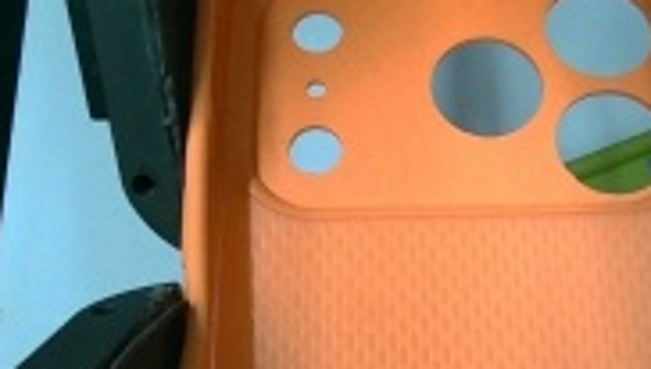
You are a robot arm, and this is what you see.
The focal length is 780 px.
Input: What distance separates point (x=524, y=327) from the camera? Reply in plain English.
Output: From where the picture was taken, point (x=524, y=327) is about 87 mm away.
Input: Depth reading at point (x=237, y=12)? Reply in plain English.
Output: The image puts point (x=237, y=12) at a depth of 107 mm.
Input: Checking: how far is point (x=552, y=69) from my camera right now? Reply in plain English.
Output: The distance from the camera to point (x=552, y=69) is 101 mm.
